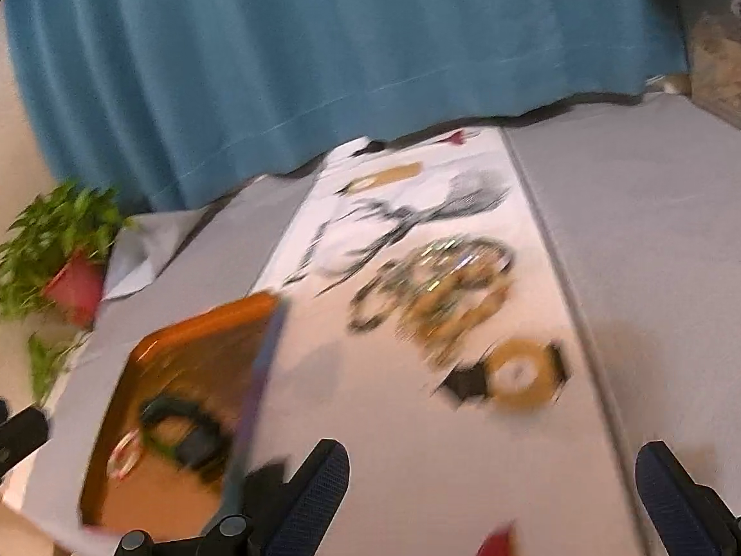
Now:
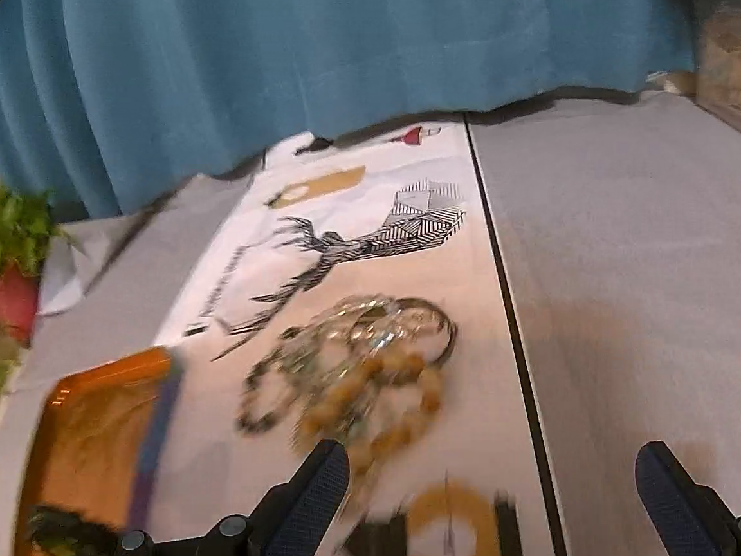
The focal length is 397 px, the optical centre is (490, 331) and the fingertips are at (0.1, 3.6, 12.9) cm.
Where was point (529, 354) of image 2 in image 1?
[567, 266]
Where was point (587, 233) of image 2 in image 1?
[607, 196]
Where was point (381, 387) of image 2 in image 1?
[462, 290]
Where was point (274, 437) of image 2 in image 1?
[382, 330]
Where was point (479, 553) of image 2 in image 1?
[539, 377]
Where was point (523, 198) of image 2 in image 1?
[554, 177]
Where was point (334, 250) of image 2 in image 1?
[410, 218]
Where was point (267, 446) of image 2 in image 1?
[375, 337]
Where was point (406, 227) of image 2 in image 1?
[465, 200]
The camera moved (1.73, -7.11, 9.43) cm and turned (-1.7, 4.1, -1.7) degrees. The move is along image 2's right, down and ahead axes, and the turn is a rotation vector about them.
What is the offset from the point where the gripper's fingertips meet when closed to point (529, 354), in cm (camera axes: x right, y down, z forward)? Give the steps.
Match in image 1: (567, 266)
Lens distortion: small
With the camera's turn undone = (567, 266) rotated by (1.7, -4.1, 1.7) degrees = (540, 257)
Disparity in y = 257 - 354 = -97 px
Pixels from centre = 257 - 331 = -74 px
Depth = (focal length × move down - pixels from centre × move ahead) / disparity = (397 × (-7.11) - (-74) × 9.43) / (-97) = (-2822.67 - (-697.82)) / (-97) = -2124.85 / (-97) = 21.9 cm
Right of the camera = (x - centre x) × depth / focal length = (529 - 490) × 21.9 / 397 = 2.2 cm
Down from the camera = (y - centre y) × depth / focal length = (354 - 331) × 21.9 / 397 = 1.3 cm
Offset = (right, down, depth) - fingertips = (2.2, 1.3, 21.9) - (0.1, 3.6, 12.9) = (2.1, -2.3, 9.0) cm
If I closed now, would that point be between the fingertips? no
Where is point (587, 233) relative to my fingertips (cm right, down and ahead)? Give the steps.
Match in image 1: (607, 196)
Lens distortion: too large to triangulate
Estimated depth ≈ 27.9 cm
Right of the camera ≈ 7.1 cm
Down from the camera ≈ -7.2 cm
Offset = (right, down, depth) - fingertips = (7.1, -7.2, 27.9) - (0.1, 3.6, 12.9) = (7.0, -10.8, 15.0) cm
If I closed now, would that point be between the fingertips? no
